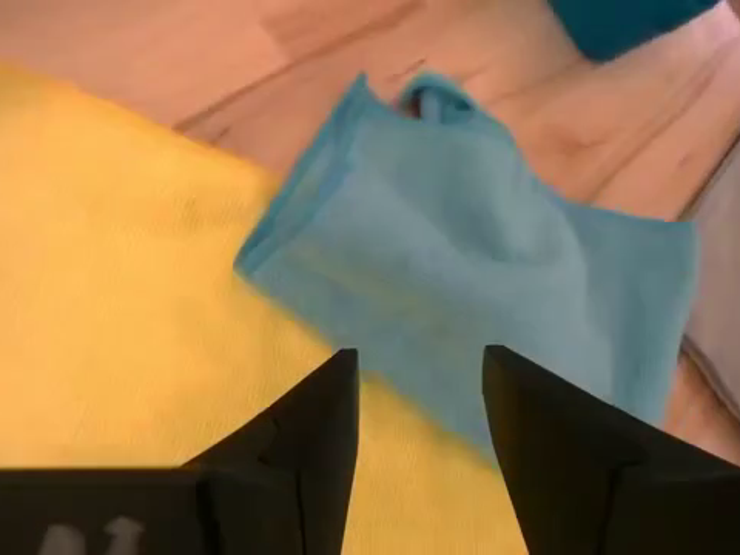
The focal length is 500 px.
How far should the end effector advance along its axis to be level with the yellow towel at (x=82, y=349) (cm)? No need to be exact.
The yellow towel at (x=82, y=349): 7cm.
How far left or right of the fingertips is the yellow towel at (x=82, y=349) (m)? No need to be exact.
0.12m to the left.
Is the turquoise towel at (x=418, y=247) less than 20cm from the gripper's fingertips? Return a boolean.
true
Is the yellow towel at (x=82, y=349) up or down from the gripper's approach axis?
You'd move down.
